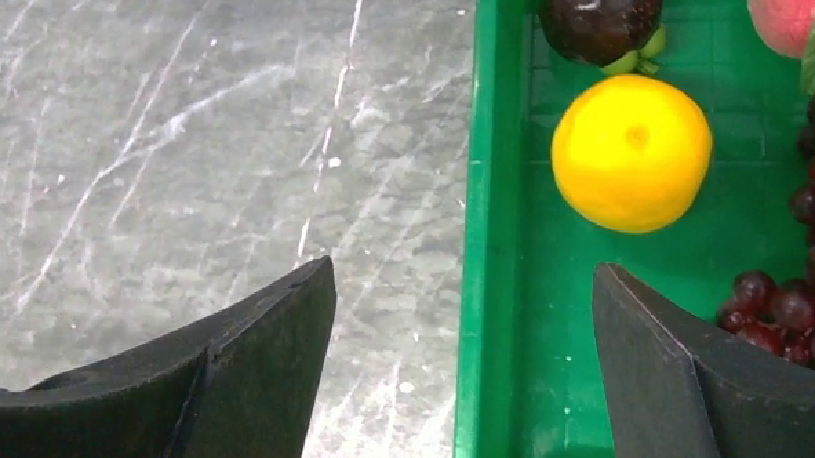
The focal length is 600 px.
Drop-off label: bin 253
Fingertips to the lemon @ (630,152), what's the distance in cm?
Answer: 14.2
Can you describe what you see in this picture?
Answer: A green tray with a round yellow fruit, a dark purple fruit with green leaves, a bunch of dark red grapes and part of a pinkish-red fruit sits on a grey marbled surface, with two dark gripper fingers in front.
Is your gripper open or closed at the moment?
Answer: It's open.
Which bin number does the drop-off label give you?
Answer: Bin 253
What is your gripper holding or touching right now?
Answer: My gripper isn't holding anything.
